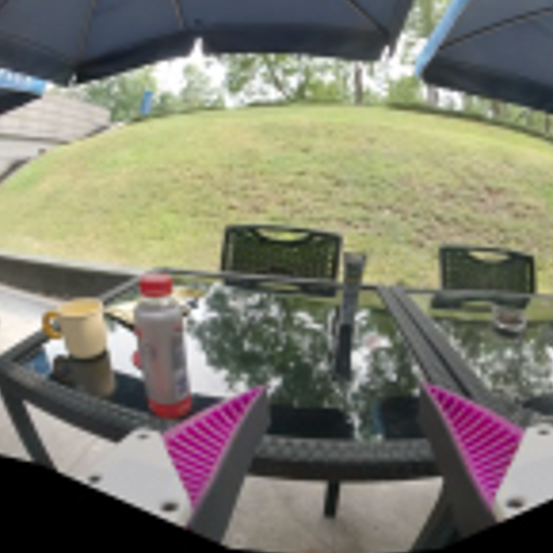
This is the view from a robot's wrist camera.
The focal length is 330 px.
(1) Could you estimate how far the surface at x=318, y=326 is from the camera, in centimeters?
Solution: 72.5 centimeters
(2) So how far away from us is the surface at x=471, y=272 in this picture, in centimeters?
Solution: 113.6 centimeters
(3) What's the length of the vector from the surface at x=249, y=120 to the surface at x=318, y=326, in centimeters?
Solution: 478.9 centimeters
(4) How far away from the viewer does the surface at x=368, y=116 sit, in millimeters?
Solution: 4480 millimeters
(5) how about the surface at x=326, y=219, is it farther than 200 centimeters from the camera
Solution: yep
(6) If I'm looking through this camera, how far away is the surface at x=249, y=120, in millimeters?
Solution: 4768 millimeters
